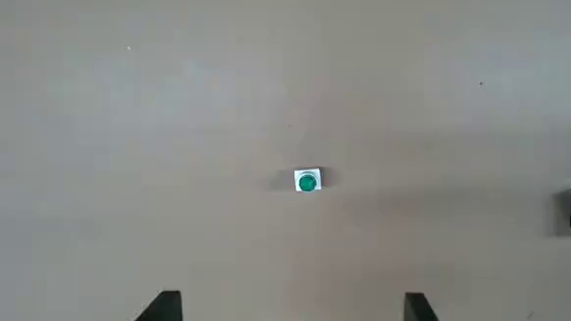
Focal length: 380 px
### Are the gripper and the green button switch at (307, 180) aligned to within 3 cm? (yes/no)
yes

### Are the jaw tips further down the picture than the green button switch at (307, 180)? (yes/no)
yes

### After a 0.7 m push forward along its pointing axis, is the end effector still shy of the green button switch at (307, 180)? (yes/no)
no

